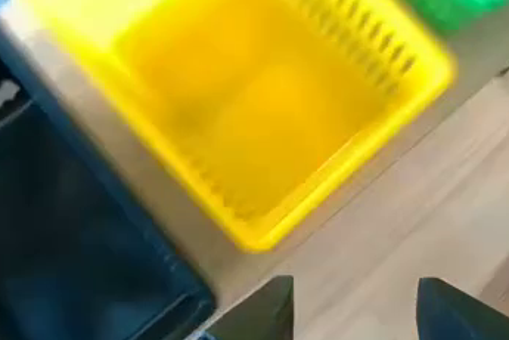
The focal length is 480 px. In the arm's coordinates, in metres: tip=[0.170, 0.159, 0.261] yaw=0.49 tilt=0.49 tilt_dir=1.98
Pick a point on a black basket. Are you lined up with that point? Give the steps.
Black basket: at (8, 243)
Spot straight below the gripper: (320, 288)
Gap right in the image ≈ -0.159 m
Gap up in the image ≈ 0.023 m
Image right, in the arm's axes = (cos(yaw), sin(yaw)) = (cos(0.49), sin(0.49)) = (0.882, 0.471)
Image up, in the arm's axes = (-sin(yaw), cos(yaw)) = (-0.471, 0.882)
Move = gap right · image right + gap up · image up = -0.159 · (0.882, 0.471) + 0.023 · (-0.471, 0.882) = (-0.151, -0.055) m
Goal = tip + move = (0.170, 0.159) + (-0.151, -0.055) = (0.019, 0.104) m
Distance to move = √((-0.151)² + (-0.055)²) = 0.161 m
Lined up (within 0.02 m)? 0.161 ≥ 0.02, so no
